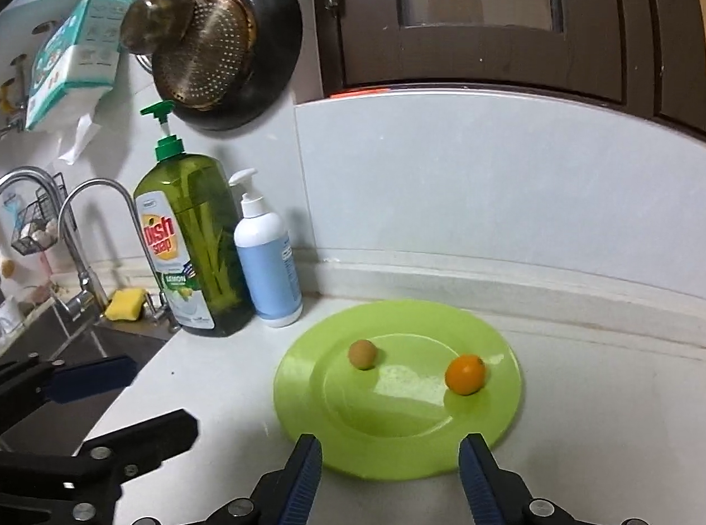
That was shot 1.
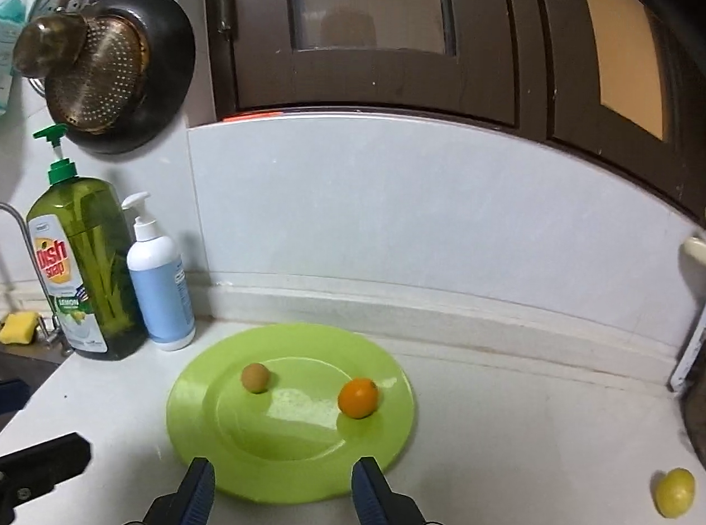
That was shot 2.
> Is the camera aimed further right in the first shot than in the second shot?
no
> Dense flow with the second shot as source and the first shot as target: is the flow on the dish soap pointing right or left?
right
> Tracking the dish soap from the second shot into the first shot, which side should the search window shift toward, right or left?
right
